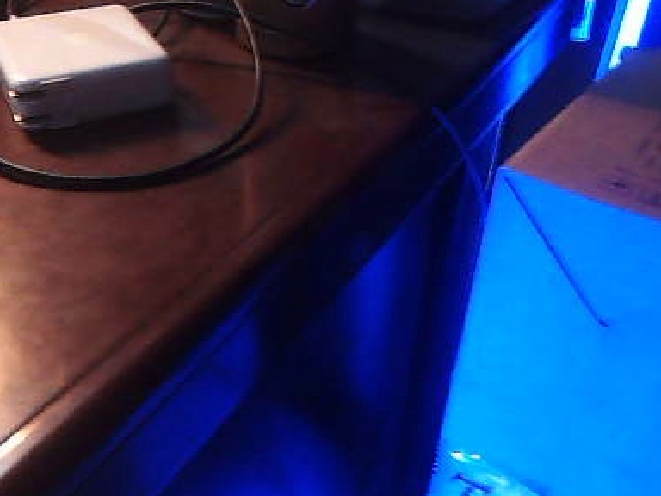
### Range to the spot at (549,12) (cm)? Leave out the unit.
57.5

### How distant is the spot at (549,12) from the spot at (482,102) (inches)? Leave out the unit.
5.2

